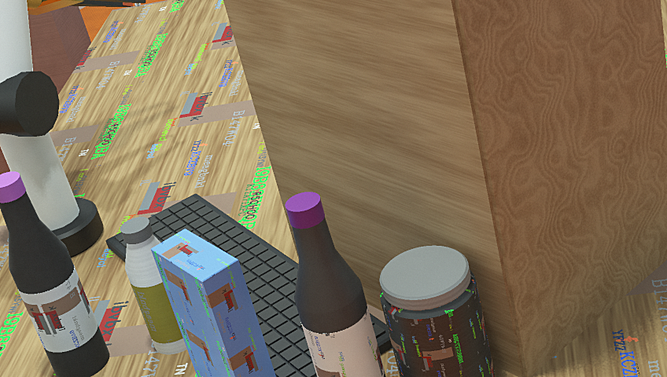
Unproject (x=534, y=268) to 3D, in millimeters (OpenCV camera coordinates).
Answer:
(177, 70, 1056)

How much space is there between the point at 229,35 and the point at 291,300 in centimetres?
81.6

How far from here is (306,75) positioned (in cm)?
111.6

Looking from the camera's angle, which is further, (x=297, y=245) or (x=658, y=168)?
(x=658, y=168)

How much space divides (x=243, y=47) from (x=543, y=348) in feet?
1.34

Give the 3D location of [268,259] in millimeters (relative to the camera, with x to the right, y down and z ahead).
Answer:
(-72, 79, 1332)

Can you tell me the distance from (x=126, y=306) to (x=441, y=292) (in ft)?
1.54

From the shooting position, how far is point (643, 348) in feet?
3.59

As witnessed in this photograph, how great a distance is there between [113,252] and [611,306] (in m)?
0.61

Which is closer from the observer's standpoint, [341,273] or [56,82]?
[341,273]

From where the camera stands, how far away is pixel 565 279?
1092mm

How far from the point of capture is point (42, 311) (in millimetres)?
1200

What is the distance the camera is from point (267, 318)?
1.24m

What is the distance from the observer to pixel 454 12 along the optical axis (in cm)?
91.3

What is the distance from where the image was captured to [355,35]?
102.4 cm

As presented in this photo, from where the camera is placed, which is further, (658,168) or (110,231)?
(110,231)

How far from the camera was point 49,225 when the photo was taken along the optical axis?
146.0 cm

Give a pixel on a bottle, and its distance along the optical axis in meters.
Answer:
(330, 298), 1.012 meters
